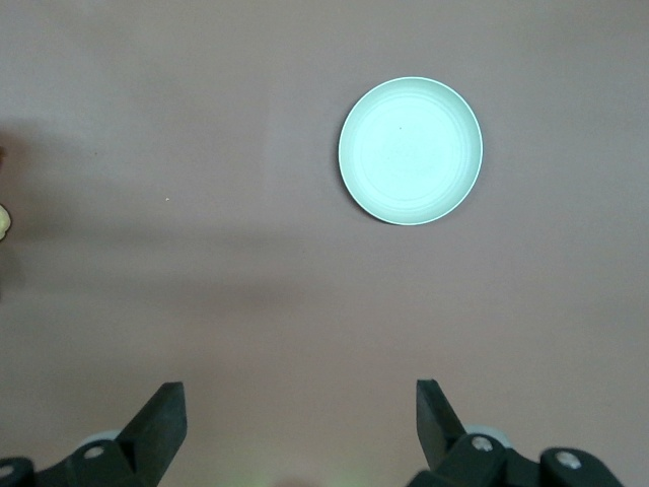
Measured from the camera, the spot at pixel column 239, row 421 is 0.683 meters away.
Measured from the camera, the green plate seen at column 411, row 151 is 0.624 meters away.
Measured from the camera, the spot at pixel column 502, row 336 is 0.670 meters away.
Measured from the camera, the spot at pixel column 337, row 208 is 0.636 meters away.
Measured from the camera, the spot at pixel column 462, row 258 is 0.650 meters away.
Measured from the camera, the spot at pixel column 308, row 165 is 0.625 meters away.
